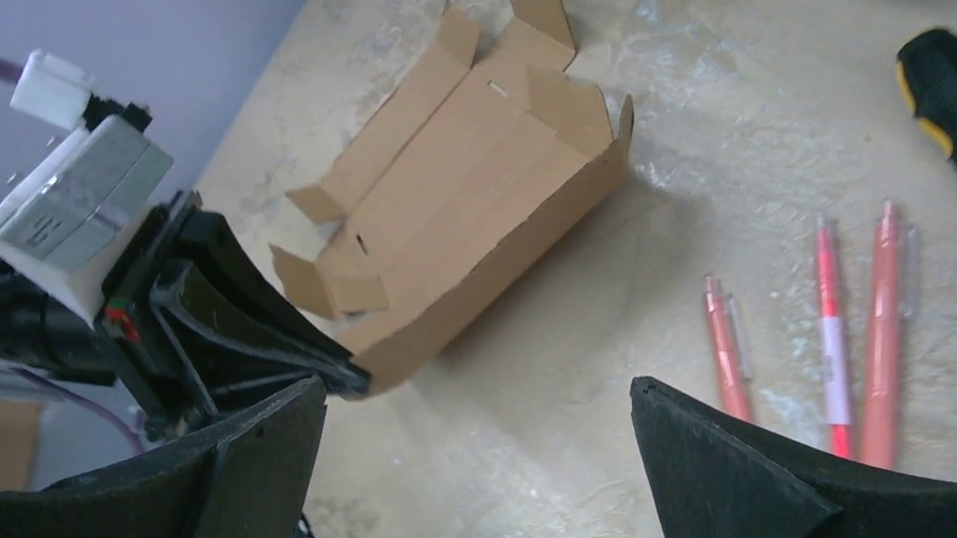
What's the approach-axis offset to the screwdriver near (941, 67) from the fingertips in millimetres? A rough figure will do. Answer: 141 mm forward.
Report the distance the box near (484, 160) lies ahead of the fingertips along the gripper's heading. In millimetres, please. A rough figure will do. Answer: Around 272 mm forward.
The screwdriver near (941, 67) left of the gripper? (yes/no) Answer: No
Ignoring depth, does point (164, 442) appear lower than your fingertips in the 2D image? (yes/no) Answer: Yes.
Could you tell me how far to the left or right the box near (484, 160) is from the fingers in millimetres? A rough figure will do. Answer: Should be 2 mm to the right.
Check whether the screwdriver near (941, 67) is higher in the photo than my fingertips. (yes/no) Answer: Yes.
